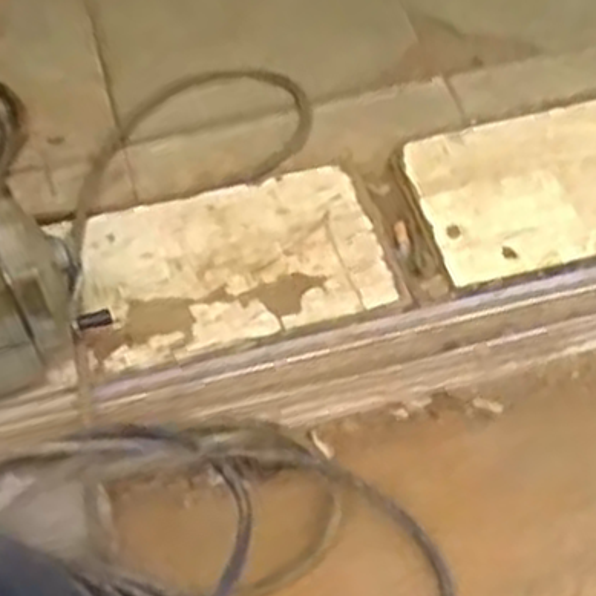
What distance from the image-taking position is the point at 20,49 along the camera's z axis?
1160 mm

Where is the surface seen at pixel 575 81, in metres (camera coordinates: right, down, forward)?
(0.253, -0.195, 1.067)

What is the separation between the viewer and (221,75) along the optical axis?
1.095 m

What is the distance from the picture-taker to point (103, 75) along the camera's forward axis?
1.164 meters

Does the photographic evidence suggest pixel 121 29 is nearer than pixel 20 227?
No

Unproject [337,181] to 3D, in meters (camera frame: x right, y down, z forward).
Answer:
(0.034, -0.096, 0.980)

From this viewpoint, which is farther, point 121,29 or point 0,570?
point 121,29

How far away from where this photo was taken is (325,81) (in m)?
1.092

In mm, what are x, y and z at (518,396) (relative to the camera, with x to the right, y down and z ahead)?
(159, 71, 820)

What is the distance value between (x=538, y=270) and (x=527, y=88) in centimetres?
23.5

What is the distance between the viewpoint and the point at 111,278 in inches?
37.35

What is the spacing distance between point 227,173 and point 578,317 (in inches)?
13.77

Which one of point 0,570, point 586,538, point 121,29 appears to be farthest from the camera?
point 121,29

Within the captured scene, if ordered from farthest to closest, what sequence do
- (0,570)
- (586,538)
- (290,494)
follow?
(290,494), (586,538), (0,570)

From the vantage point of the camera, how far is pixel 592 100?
1042mm

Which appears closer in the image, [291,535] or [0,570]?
[0,570]

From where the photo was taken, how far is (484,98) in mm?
1055

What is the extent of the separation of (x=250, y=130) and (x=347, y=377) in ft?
1.045

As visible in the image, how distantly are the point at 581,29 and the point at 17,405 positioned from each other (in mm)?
628

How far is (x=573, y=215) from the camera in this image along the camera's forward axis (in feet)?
3.068

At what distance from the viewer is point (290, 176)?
0.989m

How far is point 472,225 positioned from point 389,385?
17.9 cm

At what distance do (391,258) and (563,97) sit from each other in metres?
0.255
